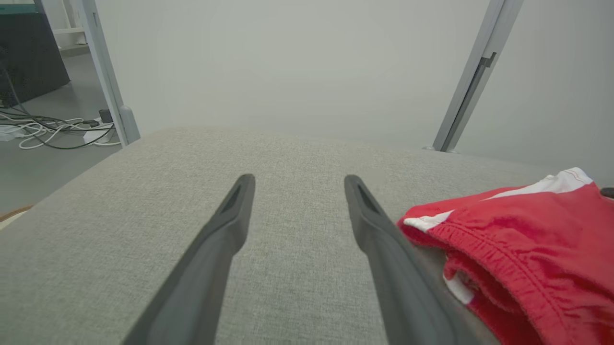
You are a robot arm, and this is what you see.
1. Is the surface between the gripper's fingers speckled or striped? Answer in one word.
Speckled
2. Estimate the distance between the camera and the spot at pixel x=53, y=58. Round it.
around 1.41 m
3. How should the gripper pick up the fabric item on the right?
Pinch a raised fold of the fabric between the fingers and lift it slowly so it doesn't slip.
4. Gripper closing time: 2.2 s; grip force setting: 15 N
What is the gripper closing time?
2.2 s
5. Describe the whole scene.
Two dark gripper fingers reach over a grey, fabric-like surface, with a crumpled red and white garment lying on the right. Behind the surface are pale panels with metal posts. On the left, black and white cables lie tangled on the floor near a dark box-like object.
